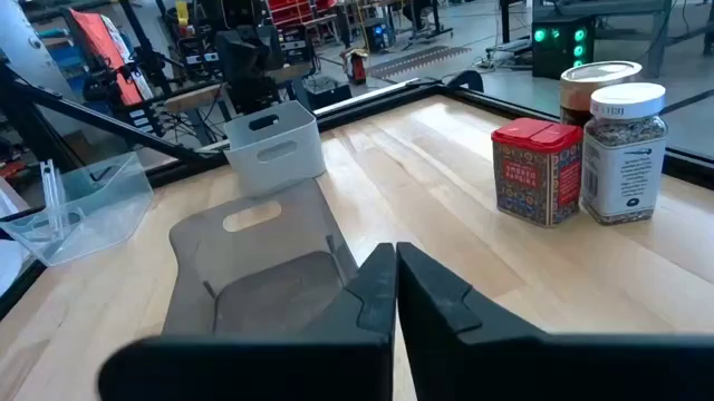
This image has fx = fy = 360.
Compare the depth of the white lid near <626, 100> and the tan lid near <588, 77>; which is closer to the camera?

The white lid sits closer.

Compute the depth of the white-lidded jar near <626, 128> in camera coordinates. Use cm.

Depth: 26.5 cm.

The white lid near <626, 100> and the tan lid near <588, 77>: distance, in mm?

That's roughly 54 mm.

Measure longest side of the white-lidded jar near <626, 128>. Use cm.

About 11.0 cm.

